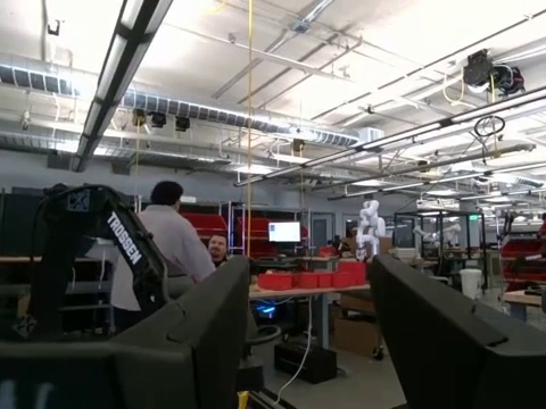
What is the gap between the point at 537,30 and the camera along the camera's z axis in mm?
3131

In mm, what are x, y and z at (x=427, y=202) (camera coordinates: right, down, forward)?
(2345, -26, 5572)

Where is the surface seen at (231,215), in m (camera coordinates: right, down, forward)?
(-0.543, 0.142, 4.841)

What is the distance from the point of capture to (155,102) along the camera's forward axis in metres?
3.677

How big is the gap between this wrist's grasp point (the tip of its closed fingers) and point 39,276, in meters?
0.664

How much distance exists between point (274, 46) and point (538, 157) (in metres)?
4.164

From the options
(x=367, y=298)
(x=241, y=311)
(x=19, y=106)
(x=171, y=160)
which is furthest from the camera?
(x=171, y=160)

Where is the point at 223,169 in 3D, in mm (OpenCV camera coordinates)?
(-707, -497, 5293)

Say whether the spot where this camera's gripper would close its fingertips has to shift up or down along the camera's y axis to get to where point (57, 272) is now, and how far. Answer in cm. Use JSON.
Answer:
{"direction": "down", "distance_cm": 9.6}

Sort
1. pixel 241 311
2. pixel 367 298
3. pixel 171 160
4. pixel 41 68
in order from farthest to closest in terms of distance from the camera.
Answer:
pixel 171 160, pixel 367 298, pixel 41 68, pixel 241 311

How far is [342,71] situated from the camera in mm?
3767

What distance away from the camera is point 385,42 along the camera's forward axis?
10.945 feet

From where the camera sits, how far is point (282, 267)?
3490mm

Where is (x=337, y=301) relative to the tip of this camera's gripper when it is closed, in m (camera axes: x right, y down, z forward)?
(0.674, 1.016, 3.798)

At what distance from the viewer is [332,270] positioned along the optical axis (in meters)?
3.259

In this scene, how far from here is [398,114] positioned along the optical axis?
4.579 m

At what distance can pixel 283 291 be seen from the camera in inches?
112.86

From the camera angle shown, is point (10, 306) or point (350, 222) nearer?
point (10, 306)

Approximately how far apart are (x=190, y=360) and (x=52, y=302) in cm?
69.9

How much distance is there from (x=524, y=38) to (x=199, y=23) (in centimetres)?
285.3

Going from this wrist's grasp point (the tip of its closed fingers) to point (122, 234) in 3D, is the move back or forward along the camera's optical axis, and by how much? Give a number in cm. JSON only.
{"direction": "forward", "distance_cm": 43.6}

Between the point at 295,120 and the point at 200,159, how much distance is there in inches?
56.86

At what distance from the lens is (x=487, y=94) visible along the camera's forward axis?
3911 millimetres

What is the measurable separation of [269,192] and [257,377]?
4.866m

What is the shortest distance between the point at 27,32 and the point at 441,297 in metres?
3.947

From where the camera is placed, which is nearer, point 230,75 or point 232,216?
point 230,75
